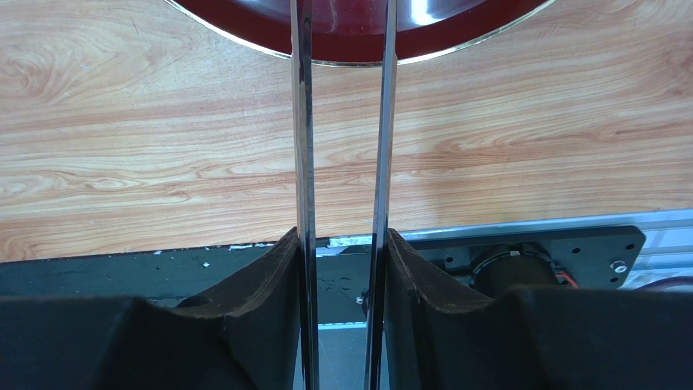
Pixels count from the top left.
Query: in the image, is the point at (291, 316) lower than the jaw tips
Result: Yes.
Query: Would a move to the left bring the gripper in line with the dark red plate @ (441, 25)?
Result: no
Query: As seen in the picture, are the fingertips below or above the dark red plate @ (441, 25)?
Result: The fingertips appear below the dark red plate @ (441, 25) in the picture.
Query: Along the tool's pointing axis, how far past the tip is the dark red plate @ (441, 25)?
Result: It's 0.109 metres.
